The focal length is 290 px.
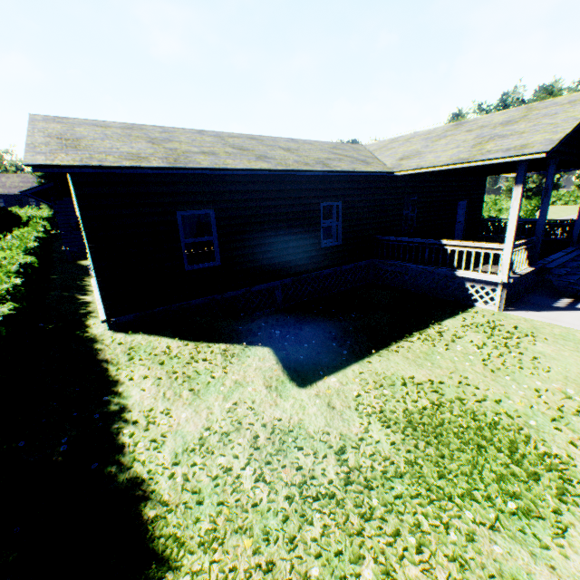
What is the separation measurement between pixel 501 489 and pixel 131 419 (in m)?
5.51

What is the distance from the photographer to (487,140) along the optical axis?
30.7 feet

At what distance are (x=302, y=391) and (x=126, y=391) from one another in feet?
11.1

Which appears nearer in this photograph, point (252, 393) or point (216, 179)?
point (252, 393)

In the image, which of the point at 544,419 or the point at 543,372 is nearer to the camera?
the point at 544,419

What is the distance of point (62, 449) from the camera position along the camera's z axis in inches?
169

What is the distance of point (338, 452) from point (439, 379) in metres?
2.90

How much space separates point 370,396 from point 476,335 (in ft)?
13.4

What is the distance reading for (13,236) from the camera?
36.3 feet

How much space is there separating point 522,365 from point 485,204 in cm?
3489

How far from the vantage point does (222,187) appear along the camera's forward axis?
820cm

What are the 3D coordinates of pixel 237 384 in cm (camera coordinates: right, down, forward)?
(-104, 189, 579)

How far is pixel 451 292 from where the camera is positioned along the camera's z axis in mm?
11117

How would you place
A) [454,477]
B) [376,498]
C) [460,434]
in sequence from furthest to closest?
[460,434] → [454,477] → [376,498]

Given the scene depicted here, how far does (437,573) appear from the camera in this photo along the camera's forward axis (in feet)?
9.48

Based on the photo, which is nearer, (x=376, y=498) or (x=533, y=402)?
(x=376, y=498)

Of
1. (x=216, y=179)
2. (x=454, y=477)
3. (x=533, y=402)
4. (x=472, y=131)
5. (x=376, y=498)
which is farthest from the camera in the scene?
(x=472, y=131)

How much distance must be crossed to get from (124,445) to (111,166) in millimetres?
4947

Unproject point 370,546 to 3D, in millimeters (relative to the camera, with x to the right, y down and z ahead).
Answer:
(857, 2746, 3100)

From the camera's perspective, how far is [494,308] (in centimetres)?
913

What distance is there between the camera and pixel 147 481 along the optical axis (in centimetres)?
388

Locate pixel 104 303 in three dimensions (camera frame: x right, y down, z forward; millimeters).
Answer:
(-4533, 321, 7094)

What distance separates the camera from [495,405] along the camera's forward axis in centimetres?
511
